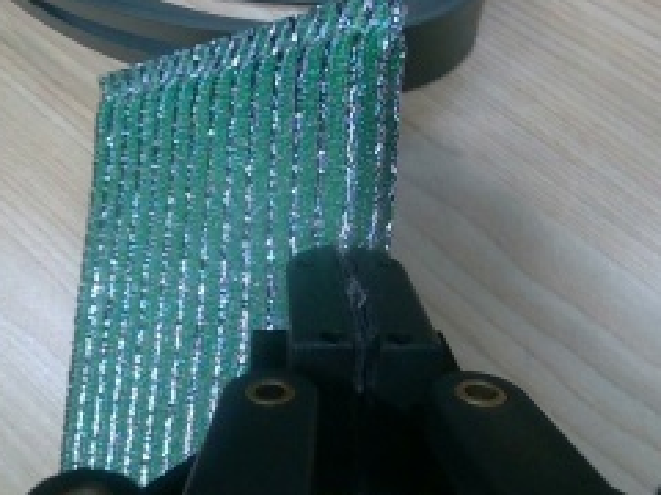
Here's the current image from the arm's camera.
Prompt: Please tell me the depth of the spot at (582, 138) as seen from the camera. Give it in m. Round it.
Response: approx. 0.20 m

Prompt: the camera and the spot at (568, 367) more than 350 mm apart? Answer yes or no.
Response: no

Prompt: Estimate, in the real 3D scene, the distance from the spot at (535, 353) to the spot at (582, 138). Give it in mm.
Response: approx. 71 mm

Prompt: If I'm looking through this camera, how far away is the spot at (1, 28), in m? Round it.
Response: approx. 0.22 m

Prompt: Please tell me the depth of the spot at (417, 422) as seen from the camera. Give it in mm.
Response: approx. 77 mm

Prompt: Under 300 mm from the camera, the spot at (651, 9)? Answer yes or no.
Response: yes

